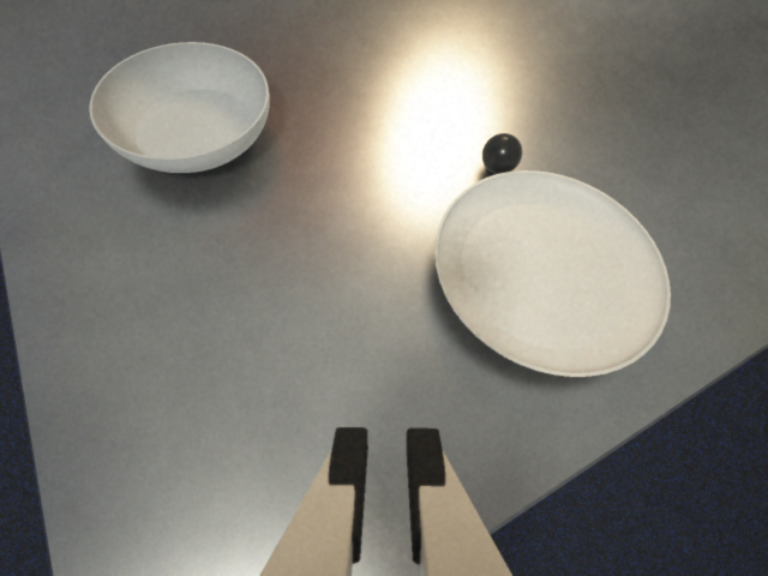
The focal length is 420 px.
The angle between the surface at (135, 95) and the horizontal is 51°.
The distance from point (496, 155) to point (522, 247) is 0.07m.
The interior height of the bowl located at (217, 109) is 0.03m.
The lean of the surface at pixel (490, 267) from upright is 90°.
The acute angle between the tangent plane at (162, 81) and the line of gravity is 40°.
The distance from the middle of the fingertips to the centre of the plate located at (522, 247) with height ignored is 0.16m.
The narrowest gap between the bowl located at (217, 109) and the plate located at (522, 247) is 0.14m.
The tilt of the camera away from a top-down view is 27°.
